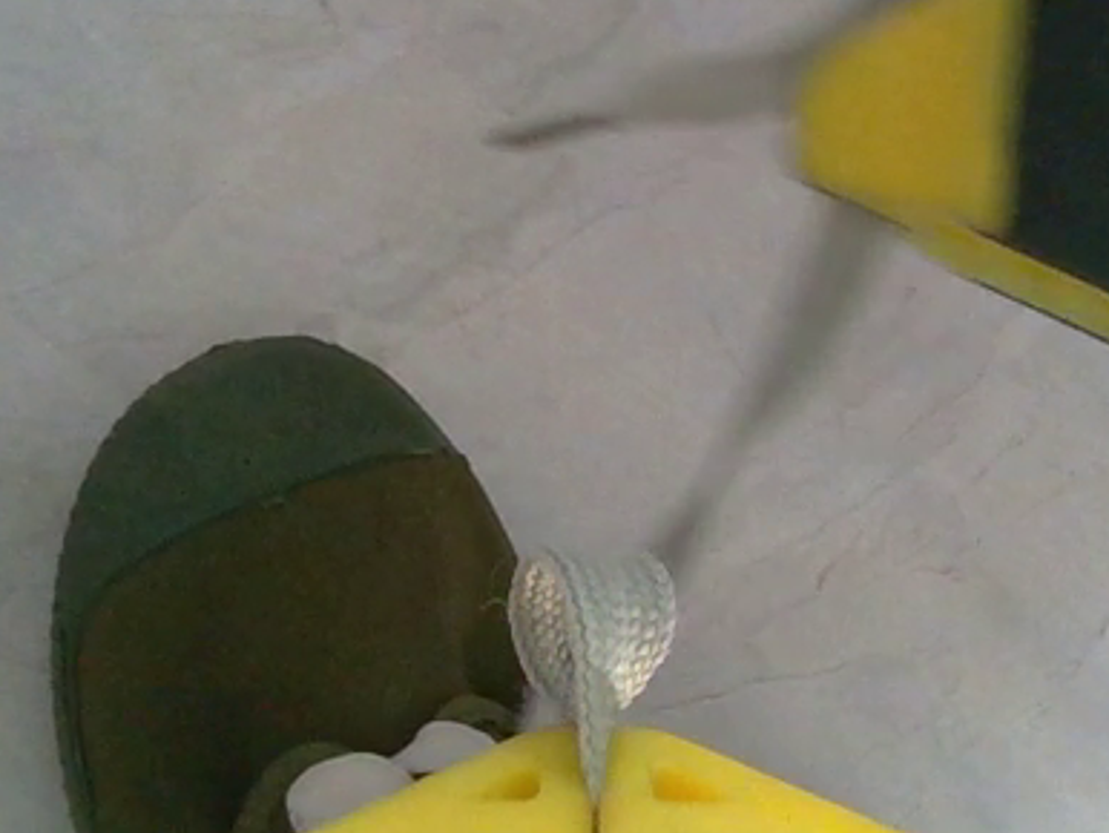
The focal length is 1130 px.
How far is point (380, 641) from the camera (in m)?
0.22
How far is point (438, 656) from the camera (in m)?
0.22
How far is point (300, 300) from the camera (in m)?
0.30
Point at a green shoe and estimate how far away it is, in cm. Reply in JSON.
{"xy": [282, 567], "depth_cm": 22.6}
